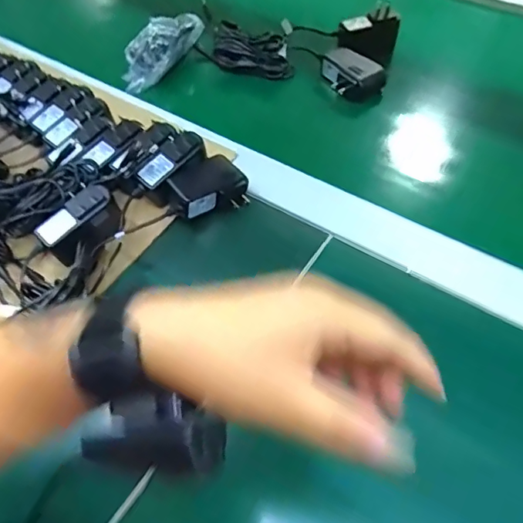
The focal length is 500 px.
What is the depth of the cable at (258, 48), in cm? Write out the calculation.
Opposite edges: (212, 49), (294, 69)
Real size ≈ 10.2 cm
Size in pixels = √((294 - 212)² + (69 - 49)²) = 84 px
Depth = focal length · real size / size in pixels = 500 · 10.2 / 84 = 60.7 cm
